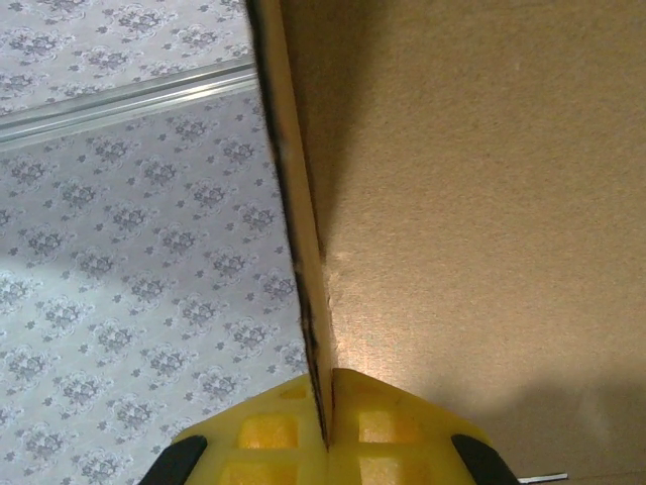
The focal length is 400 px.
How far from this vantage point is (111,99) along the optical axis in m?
0.62

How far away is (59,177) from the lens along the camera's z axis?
62.0cm

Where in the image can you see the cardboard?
(474, 202)

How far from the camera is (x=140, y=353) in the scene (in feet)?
1.95

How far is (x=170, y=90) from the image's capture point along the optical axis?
63.2cm

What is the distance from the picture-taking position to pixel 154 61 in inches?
22.89

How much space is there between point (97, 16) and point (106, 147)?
21.4 centimetres

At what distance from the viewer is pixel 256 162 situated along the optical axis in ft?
2.13

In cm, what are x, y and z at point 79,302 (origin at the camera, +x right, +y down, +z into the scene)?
(-37.5, 9.1, 59.8)

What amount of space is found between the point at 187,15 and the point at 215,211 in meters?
0.28

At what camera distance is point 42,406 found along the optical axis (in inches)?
22.61

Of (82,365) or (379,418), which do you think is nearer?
(379,418)

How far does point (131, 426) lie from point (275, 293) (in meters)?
0.29

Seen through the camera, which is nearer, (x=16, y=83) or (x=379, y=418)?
(x=379, y=418)

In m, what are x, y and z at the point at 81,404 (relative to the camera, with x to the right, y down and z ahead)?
(-0.361, 0.240, 0.579)

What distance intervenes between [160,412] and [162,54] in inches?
20.89

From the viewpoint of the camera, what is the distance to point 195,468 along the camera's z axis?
5.8cm

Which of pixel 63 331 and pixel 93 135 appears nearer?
pixel 63 331
